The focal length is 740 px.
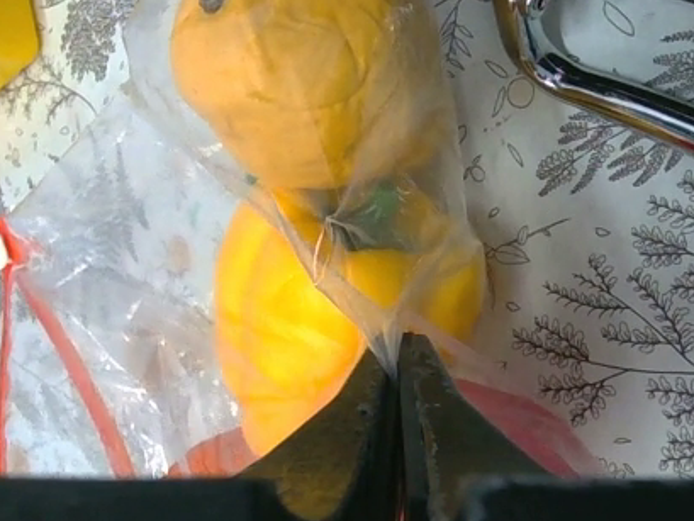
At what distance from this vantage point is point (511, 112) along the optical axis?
220 millimetres

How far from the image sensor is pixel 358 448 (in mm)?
88

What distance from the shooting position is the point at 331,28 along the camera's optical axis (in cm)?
16.4

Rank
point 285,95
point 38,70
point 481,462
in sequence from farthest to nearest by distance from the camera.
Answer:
point 38,70
point 285,95
point 481,462

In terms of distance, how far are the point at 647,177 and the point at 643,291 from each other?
0.031 meters

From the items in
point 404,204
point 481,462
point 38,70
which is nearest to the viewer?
point 481,462

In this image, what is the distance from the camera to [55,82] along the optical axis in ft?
1.316

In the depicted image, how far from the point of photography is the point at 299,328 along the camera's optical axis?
0.173 meters

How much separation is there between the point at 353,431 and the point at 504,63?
157mm

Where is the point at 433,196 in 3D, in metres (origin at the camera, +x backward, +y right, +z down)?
(-0.191, 0.023, -0.017)

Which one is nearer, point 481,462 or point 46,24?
point 481,462

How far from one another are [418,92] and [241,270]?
63mm

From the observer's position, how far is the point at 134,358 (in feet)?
1.223

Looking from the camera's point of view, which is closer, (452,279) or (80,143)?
(452,279)

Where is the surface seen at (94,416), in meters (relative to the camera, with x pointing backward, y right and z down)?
(-0.405, -0.135, 0.084)

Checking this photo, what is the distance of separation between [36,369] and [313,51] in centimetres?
35.0

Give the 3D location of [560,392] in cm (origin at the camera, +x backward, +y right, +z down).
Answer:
(-21.7, 6.5, 4.0)

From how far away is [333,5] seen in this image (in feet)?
0.541

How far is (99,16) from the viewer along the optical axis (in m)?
0.367

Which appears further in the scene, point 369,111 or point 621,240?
point 621,240

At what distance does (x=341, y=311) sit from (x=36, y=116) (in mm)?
320

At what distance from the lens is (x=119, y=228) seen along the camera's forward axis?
37.1 cm
